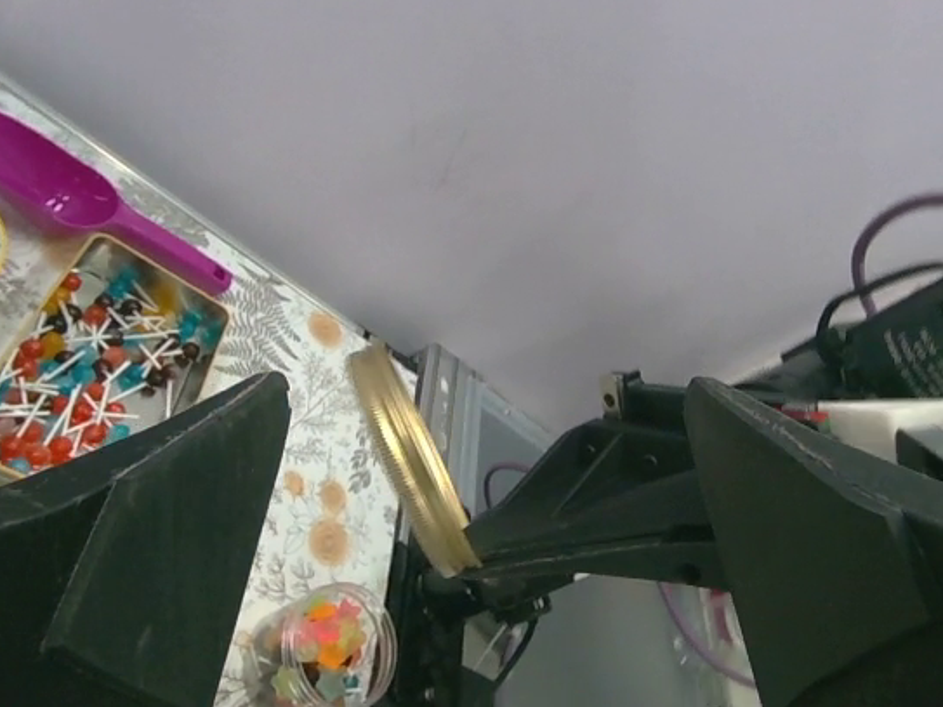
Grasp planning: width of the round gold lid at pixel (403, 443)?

1.5 cm

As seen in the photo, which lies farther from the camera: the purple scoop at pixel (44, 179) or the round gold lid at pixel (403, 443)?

The purple scoop

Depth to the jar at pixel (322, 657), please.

45.1 cm

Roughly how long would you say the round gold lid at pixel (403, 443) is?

7.6 cm

